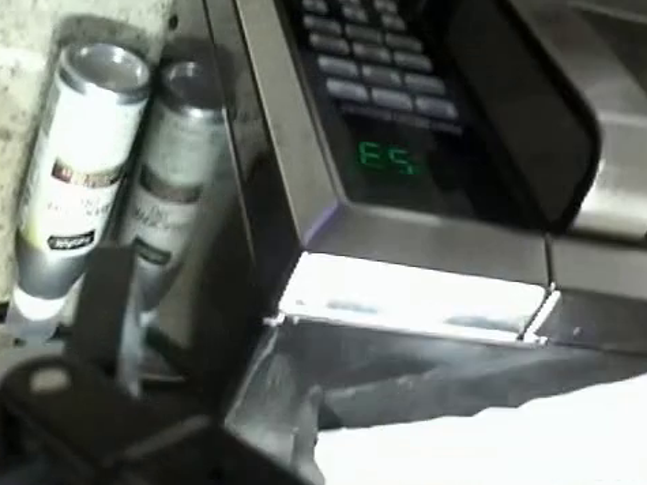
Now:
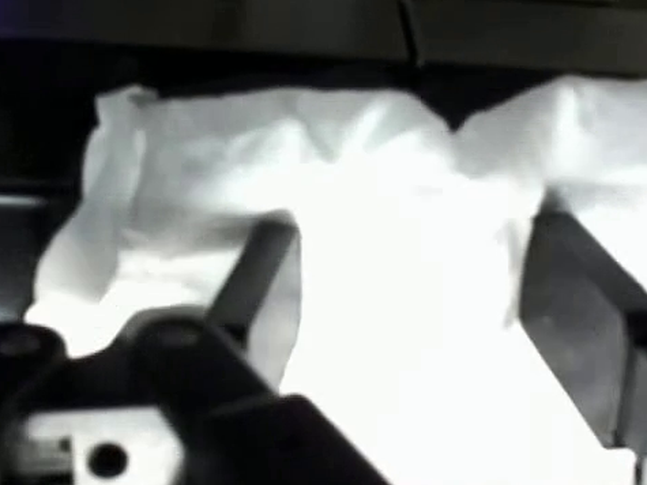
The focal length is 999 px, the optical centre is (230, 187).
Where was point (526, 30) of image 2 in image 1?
[599, 270]
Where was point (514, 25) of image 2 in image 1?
[594, 266]
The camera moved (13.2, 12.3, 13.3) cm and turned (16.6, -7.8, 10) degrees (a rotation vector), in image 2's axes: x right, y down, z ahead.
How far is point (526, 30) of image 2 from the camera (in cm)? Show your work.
In image 1: (599, 270)
Lens distortion: small
Corrected for the turn = (599, 270) rotated by (-16.6, 7.8, -10) degrees = (830, 503)
Shift in y = 503 − 30 = 473 px
Pixels from centre = 503 − 187 = 316 px
Depth = (focal length × move down − pixels from centre × move ahead) ÷ shift = (999 × 12.3 − 316 × 13.3) ÷ 473 = (12287.7 − 4202.8) ÷ 473 = 8084.9 ÷ 473 = 17.1 cm
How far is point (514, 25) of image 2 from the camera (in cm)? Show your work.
In image 1: (594, 266)
Lens distortion: small
Corrected for the turn = (594, 266) rotated by (-16.6, 7.8, -10) degrees = (822, 499)
Shift in y = 499 − 25 = 474 px
Pixels from centre = 499 − 187 = 312 px
Depth = (focal length × move down − pixels from centre × move ahead) ÷ shift = (999 × 12.3 − 312 × 13.3) ÷ 474 = (12287.7 − 4149.6) ÷ 474 = 8138.1 ÷ 474 = 17.2 cm
